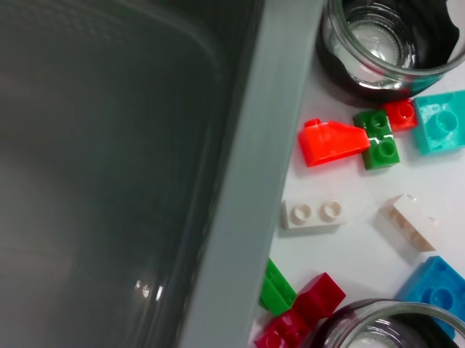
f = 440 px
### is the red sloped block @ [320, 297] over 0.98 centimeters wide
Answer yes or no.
yes

